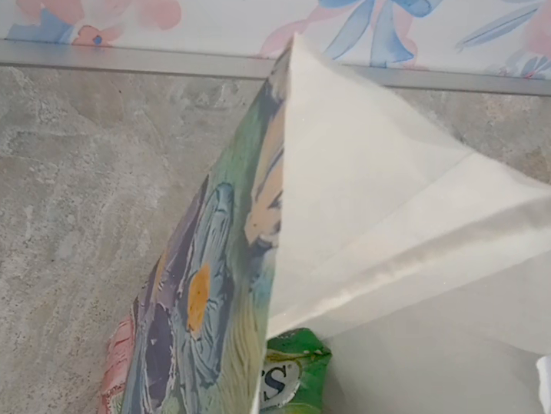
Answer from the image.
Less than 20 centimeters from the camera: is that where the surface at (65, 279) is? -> No.
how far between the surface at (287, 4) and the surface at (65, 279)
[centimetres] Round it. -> 31
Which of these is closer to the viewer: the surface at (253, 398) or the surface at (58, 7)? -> surface at (253, 398)
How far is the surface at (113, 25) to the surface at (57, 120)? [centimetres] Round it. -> 10
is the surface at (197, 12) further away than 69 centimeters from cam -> No.
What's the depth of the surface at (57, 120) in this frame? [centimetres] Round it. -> 40
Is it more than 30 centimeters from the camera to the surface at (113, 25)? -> Yes.
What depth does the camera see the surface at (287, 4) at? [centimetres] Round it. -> 51
